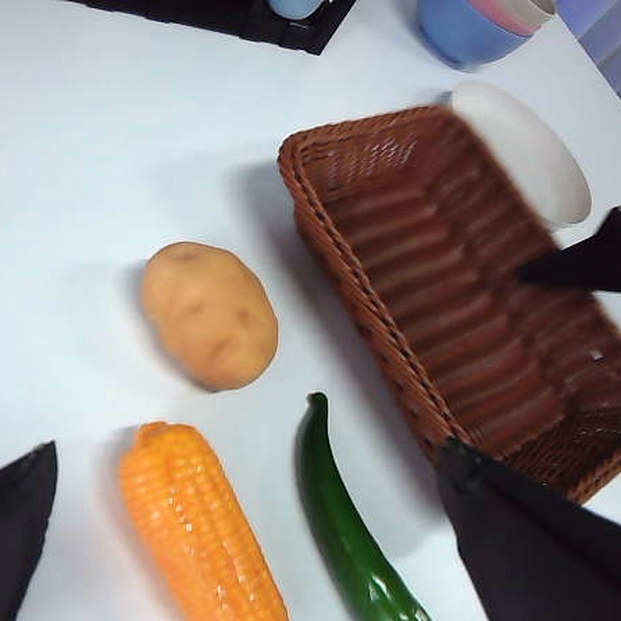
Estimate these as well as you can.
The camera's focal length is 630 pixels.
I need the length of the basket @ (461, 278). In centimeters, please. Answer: approx. 29.0 cm
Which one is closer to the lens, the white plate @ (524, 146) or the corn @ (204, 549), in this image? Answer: the corn
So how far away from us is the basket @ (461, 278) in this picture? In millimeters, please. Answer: approx. 509 mm
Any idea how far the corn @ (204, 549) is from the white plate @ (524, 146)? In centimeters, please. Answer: approx. 66.2 cm
